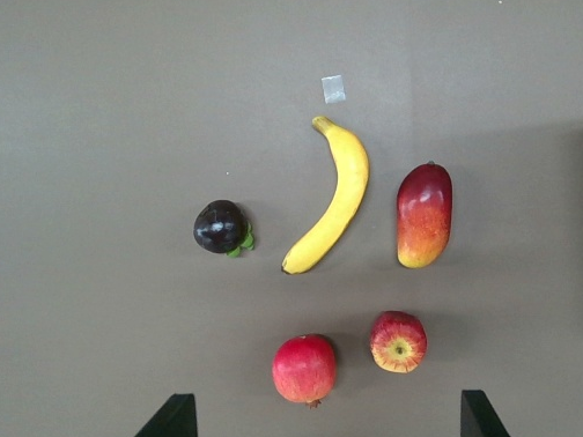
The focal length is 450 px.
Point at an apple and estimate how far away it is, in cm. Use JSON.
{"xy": [398, 342], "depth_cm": 51.3}
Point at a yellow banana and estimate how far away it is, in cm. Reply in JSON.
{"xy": [305, 253], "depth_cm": 52.4}
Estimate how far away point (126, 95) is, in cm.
53.3
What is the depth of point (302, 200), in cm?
54.9
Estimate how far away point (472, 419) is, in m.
0.133
